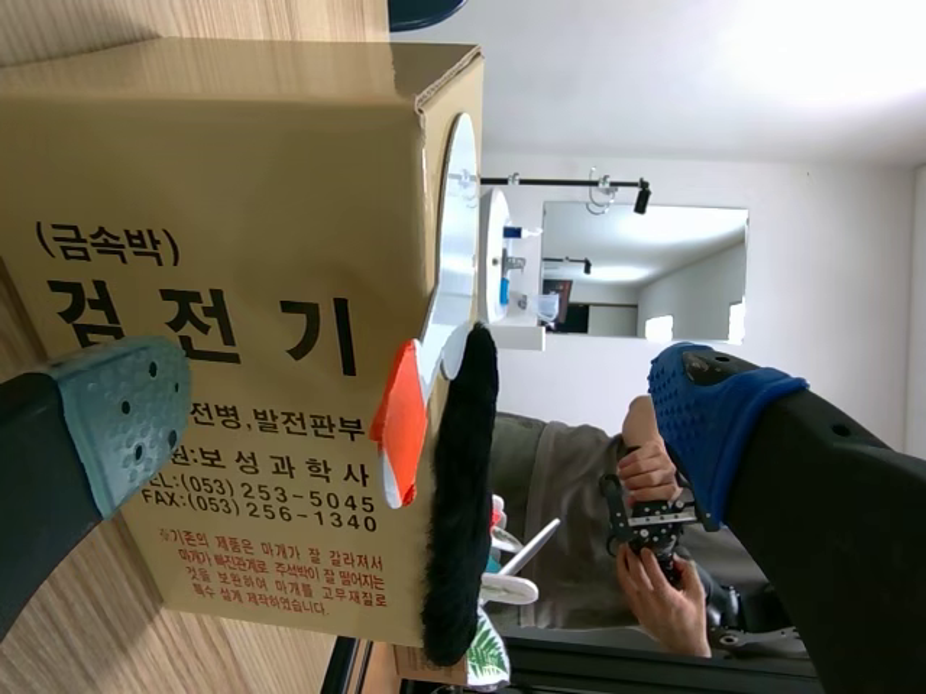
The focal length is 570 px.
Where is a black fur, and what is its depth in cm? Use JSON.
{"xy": [460, 512], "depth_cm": 15.0}
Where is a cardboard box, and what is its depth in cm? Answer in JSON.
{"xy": [226, 198], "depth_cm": 11.2}
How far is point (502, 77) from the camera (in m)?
1.84
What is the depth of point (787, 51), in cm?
160.2
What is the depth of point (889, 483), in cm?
6.2
